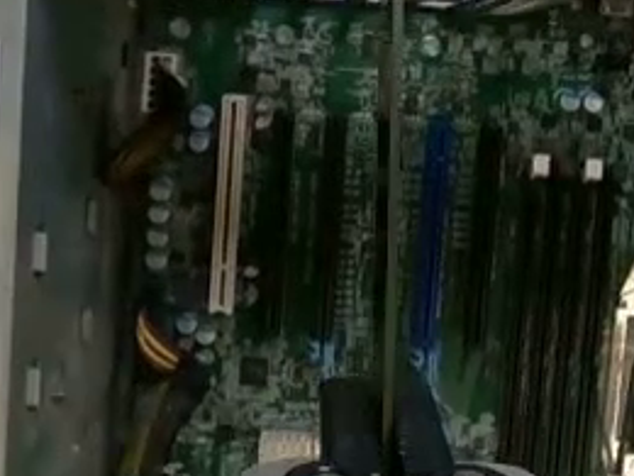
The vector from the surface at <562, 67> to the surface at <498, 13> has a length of 3.5 cm.
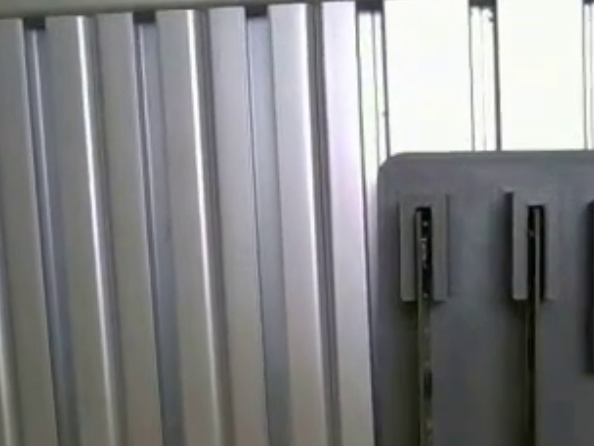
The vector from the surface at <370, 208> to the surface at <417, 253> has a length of 4.0 cm.
